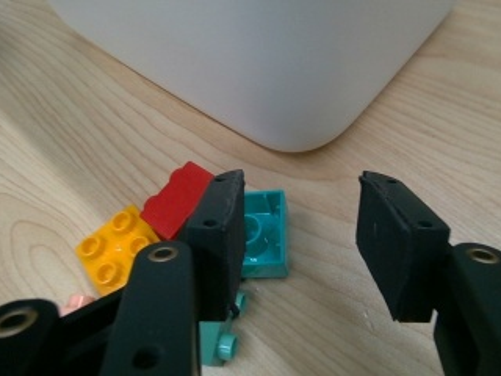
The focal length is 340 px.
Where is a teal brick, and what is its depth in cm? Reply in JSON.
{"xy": [263, 234], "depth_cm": 12.6}
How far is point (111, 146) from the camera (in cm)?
20.1
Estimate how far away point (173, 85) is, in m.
0.181
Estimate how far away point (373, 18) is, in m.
0.118
